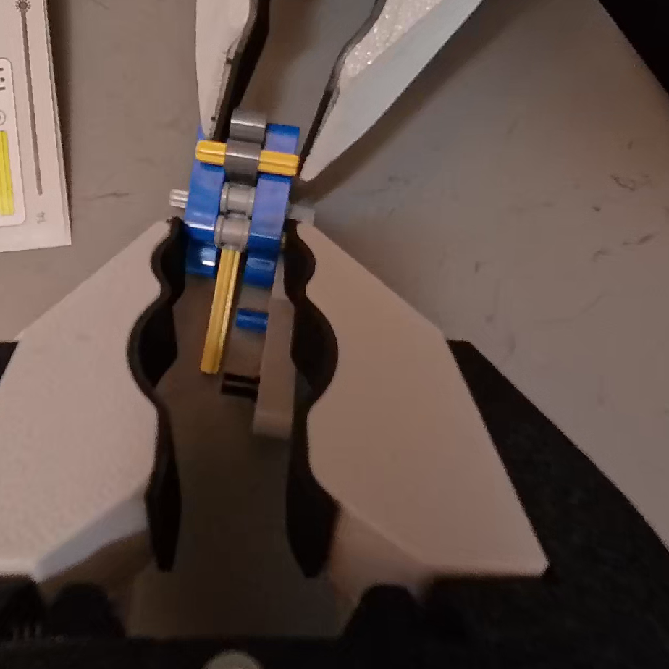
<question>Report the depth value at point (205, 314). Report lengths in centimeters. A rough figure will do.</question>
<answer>16 centimeters.</answer>
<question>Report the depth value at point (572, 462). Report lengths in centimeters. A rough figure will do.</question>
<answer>8 centimeters.</answer>
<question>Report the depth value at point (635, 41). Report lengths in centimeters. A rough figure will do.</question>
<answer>21 centimeters.</answer>
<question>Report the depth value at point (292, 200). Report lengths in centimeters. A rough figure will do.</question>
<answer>17 centimeters.</answer>
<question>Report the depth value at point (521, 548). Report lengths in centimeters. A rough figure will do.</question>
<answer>7 centimeters.</answer>
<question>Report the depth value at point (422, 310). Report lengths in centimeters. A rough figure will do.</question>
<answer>17 centimeters.</answer>
